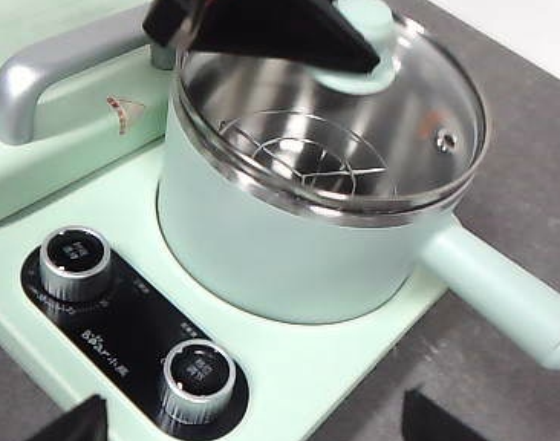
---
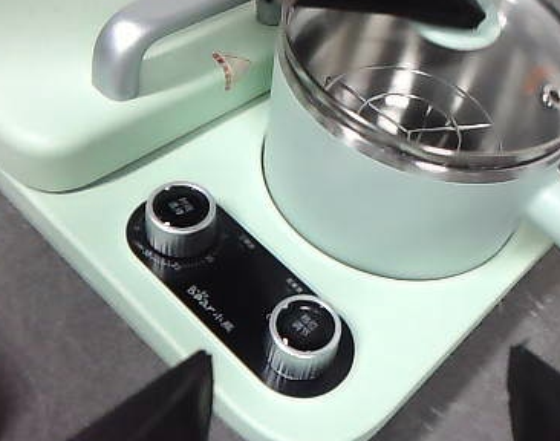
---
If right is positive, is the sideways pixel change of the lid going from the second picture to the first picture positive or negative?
negative

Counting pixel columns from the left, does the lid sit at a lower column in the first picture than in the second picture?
yes

